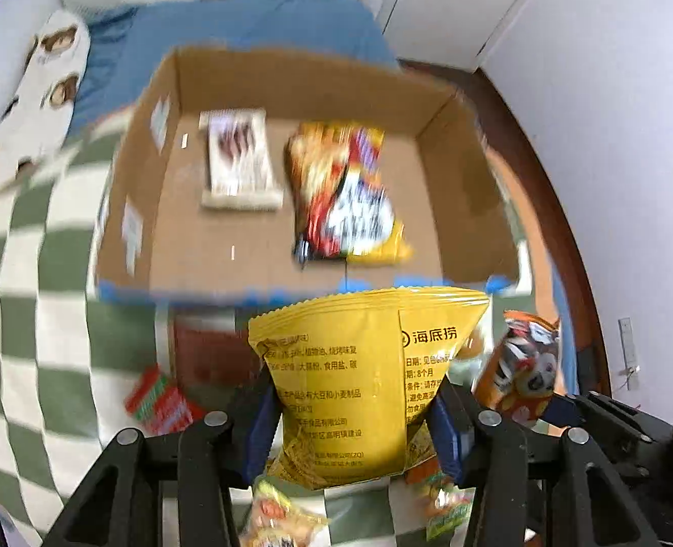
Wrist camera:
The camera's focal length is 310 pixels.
Of point column 540, row 204 and point column 498, row 314, the more distant from the viewpoint is point column 540, row 204.
The range from the camera to point column 281, row 357 is 9.5 cm.
For point column 468, row 46 versus point column 209, row 237, closer to the camera is point column 209, row 237.
